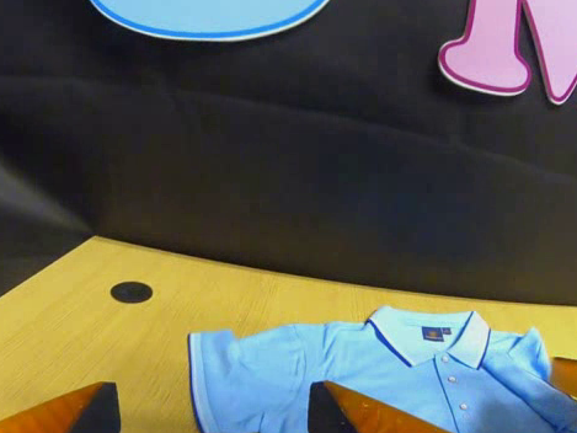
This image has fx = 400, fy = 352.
more remote of pixel (505,407) and pixel (128,261) ... pixel (128,261)
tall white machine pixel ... No tall white machine in this image
shirt pixel ... (454,381)
distant one of pixel (215,338), pixel (75,343) ... pixel (215,338)
